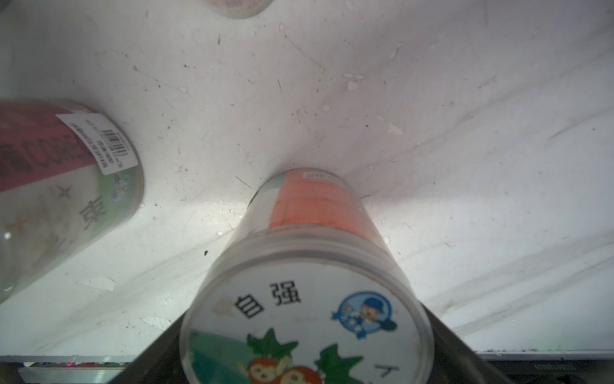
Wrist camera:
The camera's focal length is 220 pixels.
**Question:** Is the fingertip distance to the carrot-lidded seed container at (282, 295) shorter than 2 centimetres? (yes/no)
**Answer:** No.

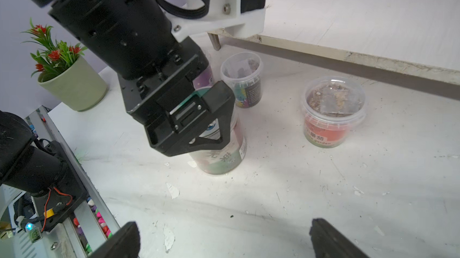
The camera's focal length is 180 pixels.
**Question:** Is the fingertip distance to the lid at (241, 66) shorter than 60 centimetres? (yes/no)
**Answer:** Yes.

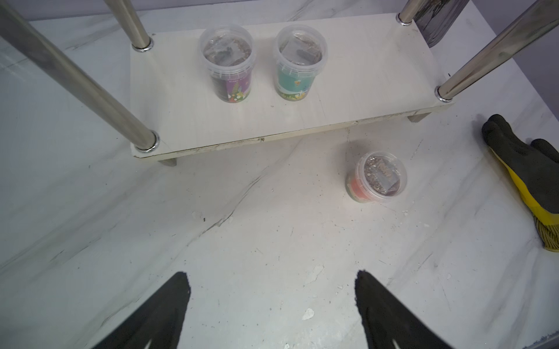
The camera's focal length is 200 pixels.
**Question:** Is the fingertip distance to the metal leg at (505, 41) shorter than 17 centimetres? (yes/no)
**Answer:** No.

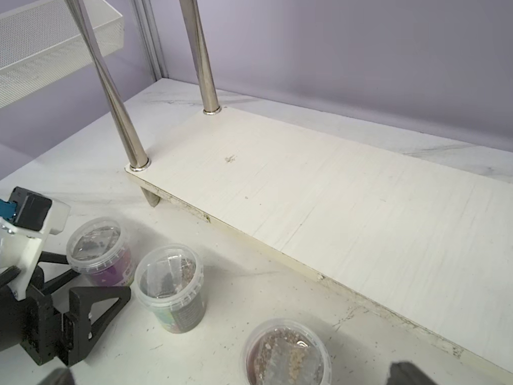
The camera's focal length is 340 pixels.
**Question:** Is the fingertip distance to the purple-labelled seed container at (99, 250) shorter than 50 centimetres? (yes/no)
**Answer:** Yes.

